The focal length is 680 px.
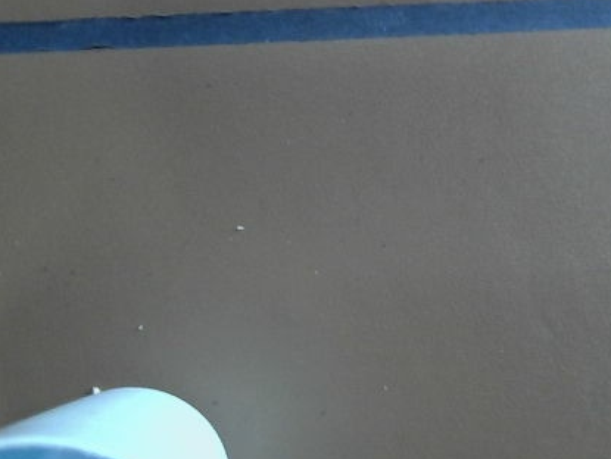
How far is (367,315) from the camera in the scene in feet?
0.682

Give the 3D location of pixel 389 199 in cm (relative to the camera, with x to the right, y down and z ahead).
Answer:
(2.6, -0.9, 20.9)

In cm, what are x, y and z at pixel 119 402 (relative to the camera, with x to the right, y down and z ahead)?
(-4.7, 4.4, 17.6)

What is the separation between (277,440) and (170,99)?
11.0 cm

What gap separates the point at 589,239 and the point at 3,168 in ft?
0.596

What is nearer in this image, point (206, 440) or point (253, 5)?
point (206, 440)

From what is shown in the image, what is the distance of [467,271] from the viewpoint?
20.7 centimetres

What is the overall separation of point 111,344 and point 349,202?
8.5cm

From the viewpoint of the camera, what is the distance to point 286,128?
0.694ft

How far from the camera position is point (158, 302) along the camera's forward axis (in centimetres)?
21.1

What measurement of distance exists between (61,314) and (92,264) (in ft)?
0.058

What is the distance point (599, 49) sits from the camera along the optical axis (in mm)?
207

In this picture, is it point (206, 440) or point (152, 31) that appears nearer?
point (206, 440)

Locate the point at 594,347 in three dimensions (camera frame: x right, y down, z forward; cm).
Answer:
(8.9, 3.6, 20.3)

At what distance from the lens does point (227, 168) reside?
0.696ft

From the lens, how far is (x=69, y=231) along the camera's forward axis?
21.4 centimetres

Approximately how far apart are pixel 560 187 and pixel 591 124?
22 millimetres

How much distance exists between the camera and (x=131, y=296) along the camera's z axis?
0.212 meters

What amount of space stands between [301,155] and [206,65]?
40 mm

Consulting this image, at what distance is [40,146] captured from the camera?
215 mm
